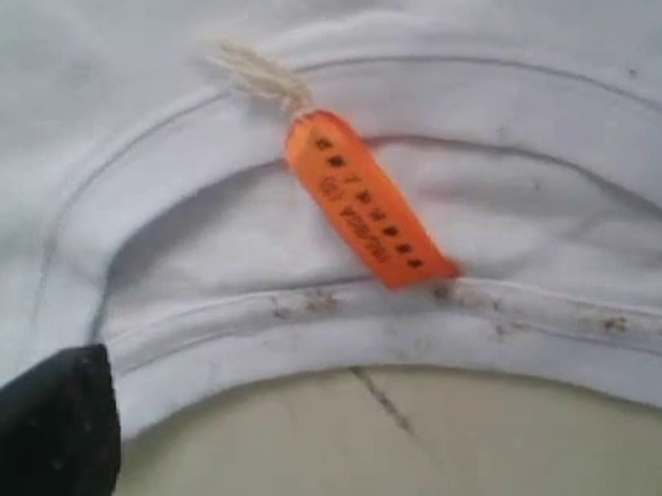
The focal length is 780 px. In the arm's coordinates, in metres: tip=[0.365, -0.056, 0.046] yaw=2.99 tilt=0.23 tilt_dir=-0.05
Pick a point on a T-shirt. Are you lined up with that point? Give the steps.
T-shirt: pixel (618, 56)
Where the gripper would land: (461, 245)
Error right in the picture ≈ 0.028 m
Error up in the picture ≈ 0.042 m
Picture right, in the arm's axes = (cos(yaw), sin(yaw)) = (cos(2.99), sin(2.99)) = (-0.989, 0.151)
Picture up, in the arm's axes = (-sin(yaw), cos(yaw)) = (-0.151, -0.989)
Move = error right × picture right + error up × picture up = 0.028 × (-0.989, 0.151) + 0.042 × (-0.151, -0.989) = (-0.034, -0.037) m
Target = tip + move = (0.365, -0.056) + (-0.034, -0.037) = (0.331, -0.093) m
Length of the move = √((-0.034)² + (-0.037)²) = 0.050 m
Lined up (within 0.02 m)? 0.050 ≥ 0.02, so no
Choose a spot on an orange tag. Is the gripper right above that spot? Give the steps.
Orange tag: pixel (331, 159)
Where the gripper would land: (461, 245)
Error right in the picture ≈ -0.026 m
Error up in the picture ≈ 0.021 m
Picture right, in the arm's axes = (cos(yaw), sin(yaw)) = (cos(2.99), sin(2.99)) = (-0.989, 0.151)
Picture up, in the arm's axes = (-sin(yaw), cos(yaw)) = (-0.151, -0.989)
Move = error right × picture right + error up × picture up = -0.026 × (-0.989, 0.151) + 0.021 × (-0.151, -0.989) = (0.023, -0.025) m
Target = tip + move = (0.365, -0.056) + (0.023, -0.025) = (0.388, -0.081) m
Length of the move = √(0.023² + (-0.025)²) = 0.034 m
Lined up (within 0.02 m)? 0.034 ≥ 0.02, so no
